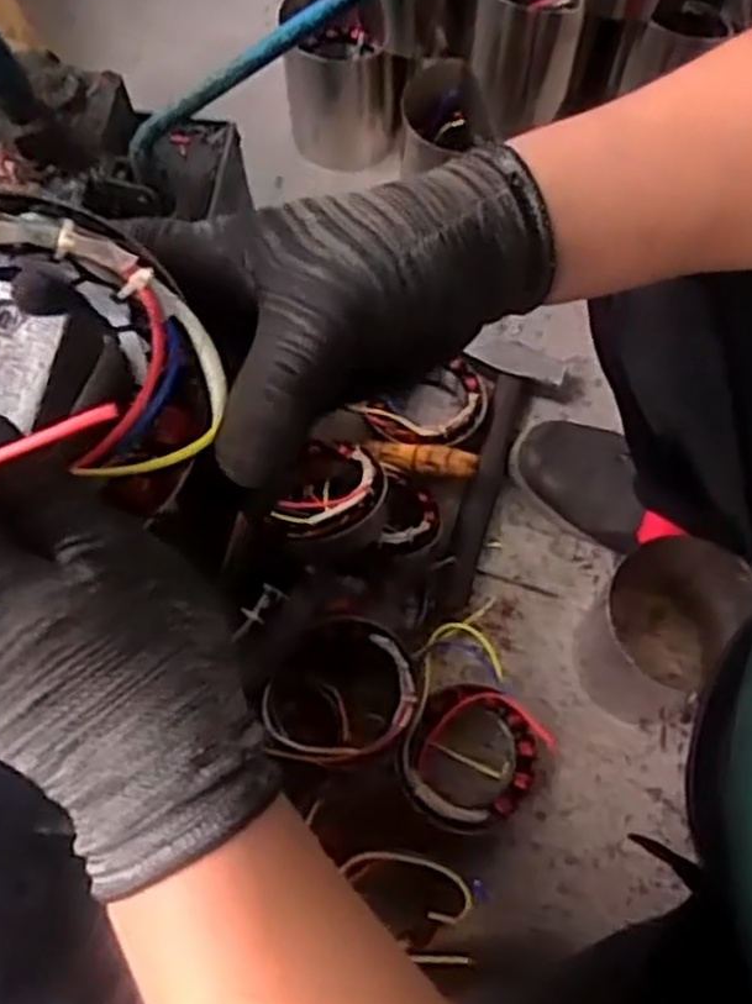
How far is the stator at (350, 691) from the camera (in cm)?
76.6
